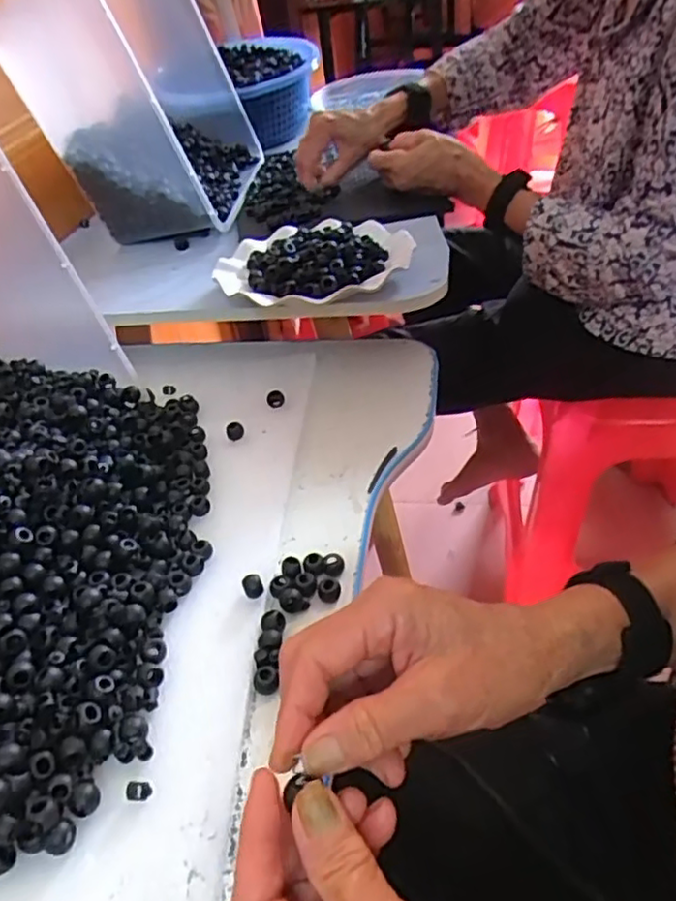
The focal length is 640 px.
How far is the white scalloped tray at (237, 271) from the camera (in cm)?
60.6
